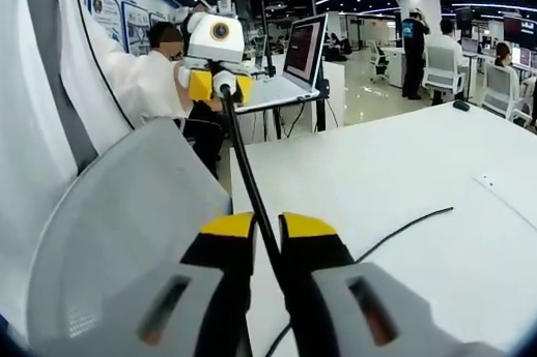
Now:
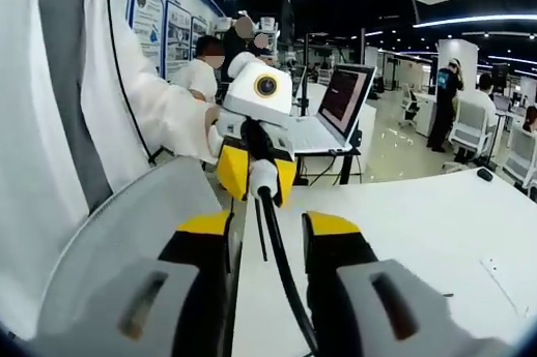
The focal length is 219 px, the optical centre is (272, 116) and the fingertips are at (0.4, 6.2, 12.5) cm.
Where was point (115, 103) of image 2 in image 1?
[94, 80]
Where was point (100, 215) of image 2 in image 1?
[87, 175]
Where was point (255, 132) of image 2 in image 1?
[216, 66]
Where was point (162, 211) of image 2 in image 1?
[146, 168]
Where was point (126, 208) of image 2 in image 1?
[111, 166]
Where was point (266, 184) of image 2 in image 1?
[226, 82]
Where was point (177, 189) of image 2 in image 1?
[158, 148]
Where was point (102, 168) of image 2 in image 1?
[86, 133]
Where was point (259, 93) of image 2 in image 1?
[215, 37]
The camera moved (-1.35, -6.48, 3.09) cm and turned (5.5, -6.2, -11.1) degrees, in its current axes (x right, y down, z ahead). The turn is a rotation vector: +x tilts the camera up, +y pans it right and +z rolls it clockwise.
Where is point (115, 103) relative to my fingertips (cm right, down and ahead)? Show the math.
In image 1: (94, 80)
Lens distortion: too large to triangulate
Depth ≈ 24.5 cm
Right of the camera ≈ -21.6 cm
Down from the camera ≈ -1.7 cm
From the fingertips = (right, down, depth) − fingertips = (-21.6, -1.7, 24.5) − (0.4, 6.2, 12.5) = (-22.0, -7.9, 12.0) cm
Between the fingers? no
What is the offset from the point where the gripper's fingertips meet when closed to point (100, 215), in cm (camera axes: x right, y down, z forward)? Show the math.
In image 1: (87, 175)
Lens distortion: too large to triangulate
Depth ≈ 16.3 cm
Right of the camera ≈ -18.7 cm
Down from the camera ≈ 10.8 cm
From the fingertips = (right, down, depth) − fingertips = (-18.7, 10.8, 16.3) − (0.4, 6.2, 12.5) = (-19.1, 4.6, 3.8) cm
Between the fingers? no
